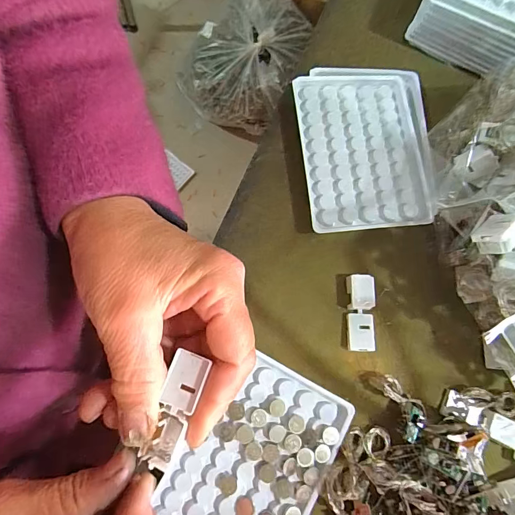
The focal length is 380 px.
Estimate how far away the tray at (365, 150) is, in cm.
29.6
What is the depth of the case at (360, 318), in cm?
27.2
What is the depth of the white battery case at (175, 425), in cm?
18.4
